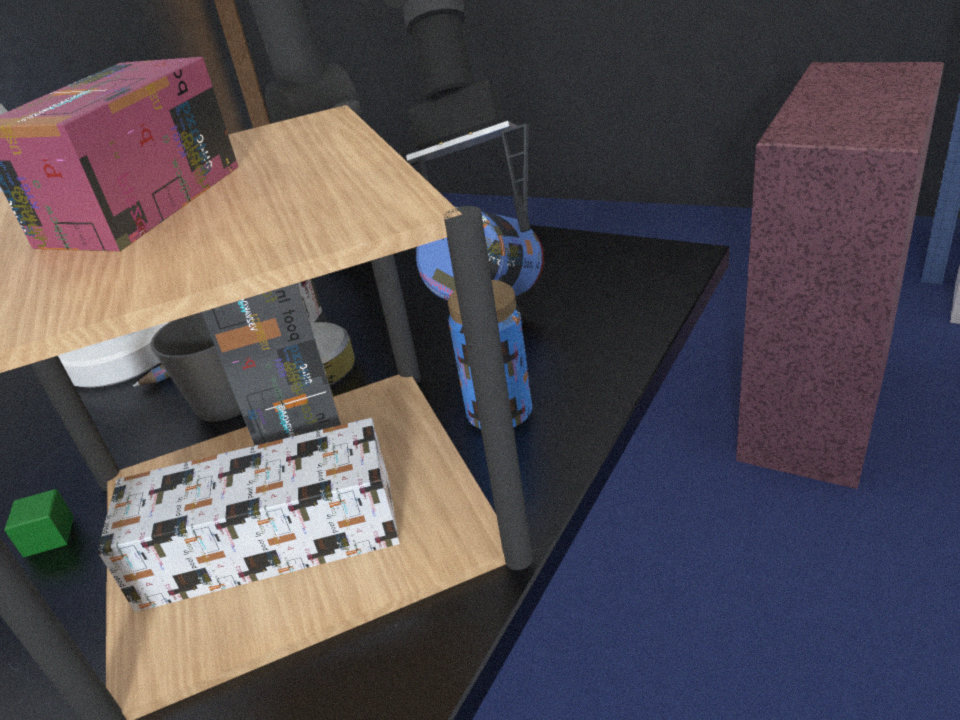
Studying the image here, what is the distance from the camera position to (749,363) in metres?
1.767

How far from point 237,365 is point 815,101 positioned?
1465 mm

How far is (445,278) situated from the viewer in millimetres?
740

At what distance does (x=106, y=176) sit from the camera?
1.410 ft

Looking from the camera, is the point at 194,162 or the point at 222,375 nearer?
the point at 194,162

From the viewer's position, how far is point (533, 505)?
0.618 metres

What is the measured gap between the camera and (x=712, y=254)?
0.908 m

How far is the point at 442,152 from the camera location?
80.7 cm

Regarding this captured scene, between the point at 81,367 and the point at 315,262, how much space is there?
0.556 m

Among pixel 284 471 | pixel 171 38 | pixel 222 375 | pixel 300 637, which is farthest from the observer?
pixel 171 38

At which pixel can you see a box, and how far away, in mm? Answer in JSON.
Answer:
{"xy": [248, 515], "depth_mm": 544}

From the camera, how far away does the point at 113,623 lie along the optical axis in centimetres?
56.5

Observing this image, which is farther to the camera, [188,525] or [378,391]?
[378,391]

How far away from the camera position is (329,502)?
21.77 inches

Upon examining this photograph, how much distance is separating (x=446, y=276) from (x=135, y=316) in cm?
38.8

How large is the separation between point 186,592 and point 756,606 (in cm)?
133.6

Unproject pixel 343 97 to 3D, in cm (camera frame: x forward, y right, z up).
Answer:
(95.5, -16.7, 32.2)

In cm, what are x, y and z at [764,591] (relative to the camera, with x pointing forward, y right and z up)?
(162.7, 59.4, -48.3)
